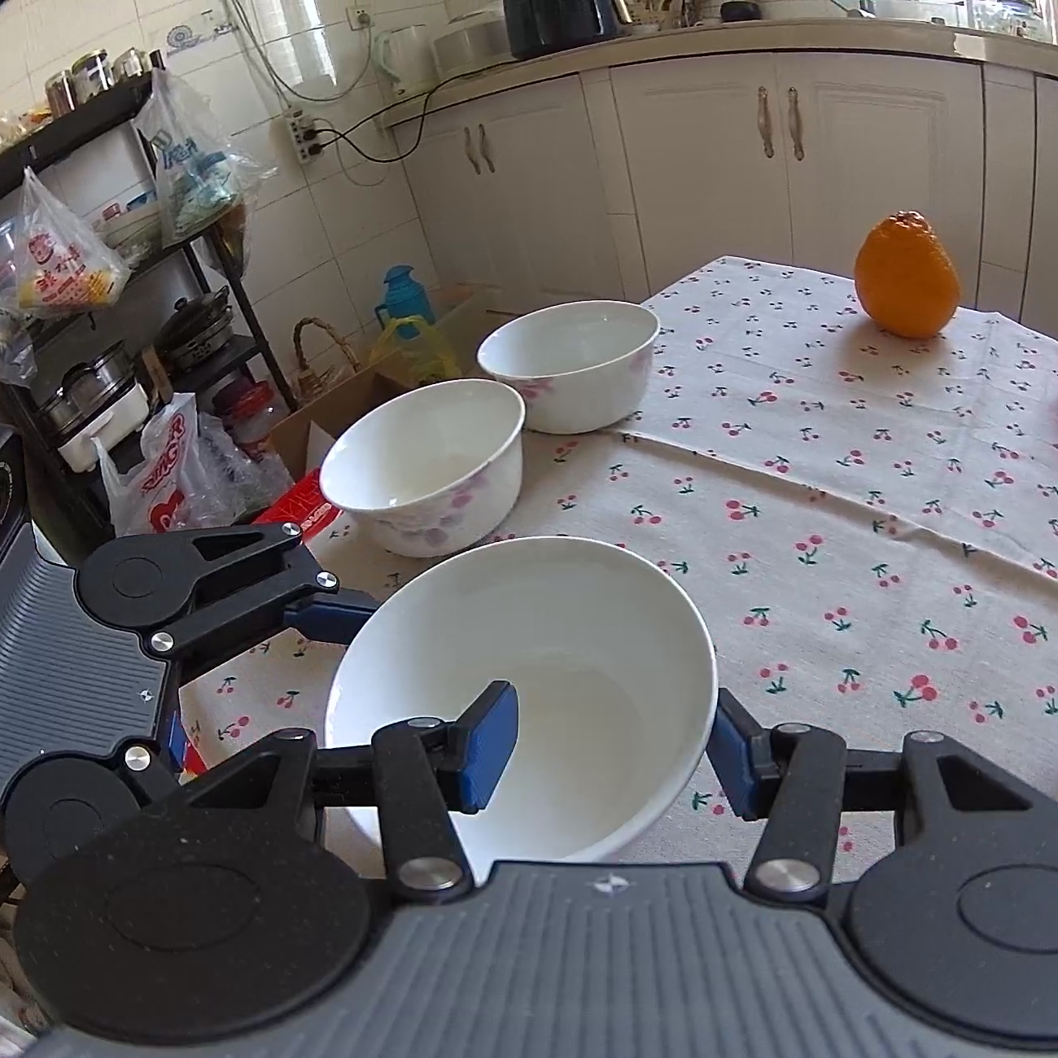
Query: Please give distance of the orange at [908, 288] from the bowl at [560, 380]. Report lengths in m. Use a full sentence.
Result: A straight line from the orange at [908, 288] to the bowl at [560, 380] would be 0.257 meters long.
Query: Can you estimate how wide the bowl at [560, 380] actually is? Report lengths in m. Use a full sentence.
Result: The real-world width of the bowl at [560, 380] is close to 0.087 meters.
Query: I'm trying to tell which is farther from the camera, the bowl at [560, 380] or the orange at [908, 288]. Use a full sentence.
Result: Ranking the bowl at [560, 380] and the orange at [908, 288] by depth, the farther comes out as the orange.
